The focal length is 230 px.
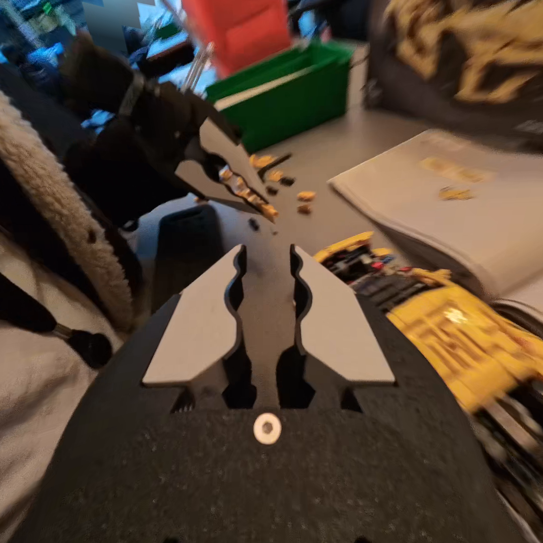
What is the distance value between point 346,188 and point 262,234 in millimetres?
146

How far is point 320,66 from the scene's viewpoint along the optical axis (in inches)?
16.08

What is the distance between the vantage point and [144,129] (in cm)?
23.4

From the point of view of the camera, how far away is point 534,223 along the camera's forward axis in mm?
208

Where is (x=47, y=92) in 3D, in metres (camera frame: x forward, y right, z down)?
(2.438, -2.399, -1.911)

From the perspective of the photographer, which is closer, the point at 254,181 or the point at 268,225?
the point at 254,181

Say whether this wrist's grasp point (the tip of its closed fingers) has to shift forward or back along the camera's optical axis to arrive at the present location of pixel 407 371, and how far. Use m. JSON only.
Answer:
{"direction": "back", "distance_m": 0.087}

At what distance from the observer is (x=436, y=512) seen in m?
0.039

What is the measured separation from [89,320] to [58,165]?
0.145 m

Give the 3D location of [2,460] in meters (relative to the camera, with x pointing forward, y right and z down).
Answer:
(0.131, -0.155, 0.109)

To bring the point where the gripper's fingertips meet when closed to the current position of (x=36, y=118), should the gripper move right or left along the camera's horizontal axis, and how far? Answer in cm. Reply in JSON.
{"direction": "left", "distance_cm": 86.6}

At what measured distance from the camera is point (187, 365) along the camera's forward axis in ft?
0.219

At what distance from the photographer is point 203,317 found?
0.272ft

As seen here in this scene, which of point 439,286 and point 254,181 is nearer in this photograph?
point 439,286

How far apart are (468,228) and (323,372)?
0.814 ft

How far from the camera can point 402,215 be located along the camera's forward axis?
0.909 feet

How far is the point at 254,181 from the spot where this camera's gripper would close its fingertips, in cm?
12.2

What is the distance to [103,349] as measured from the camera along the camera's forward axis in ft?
0.740

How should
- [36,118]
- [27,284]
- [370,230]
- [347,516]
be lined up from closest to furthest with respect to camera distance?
1. [347,516]
2. [27,284]
3. [370,230]
4. [36,118]

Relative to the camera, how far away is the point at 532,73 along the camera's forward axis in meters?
0.265

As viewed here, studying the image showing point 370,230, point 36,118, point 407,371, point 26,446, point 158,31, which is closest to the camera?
point 407,371

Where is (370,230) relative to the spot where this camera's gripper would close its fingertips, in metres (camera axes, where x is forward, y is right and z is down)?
(0.140, 0.127, -0.038)

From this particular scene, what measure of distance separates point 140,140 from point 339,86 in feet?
1.332

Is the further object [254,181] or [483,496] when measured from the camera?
[254,181]

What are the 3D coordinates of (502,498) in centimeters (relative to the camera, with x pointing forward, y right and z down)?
(11.5, 11.7, 11.4)

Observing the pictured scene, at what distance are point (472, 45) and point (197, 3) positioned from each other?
82.6 cm

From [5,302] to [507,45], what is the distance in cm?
56.3
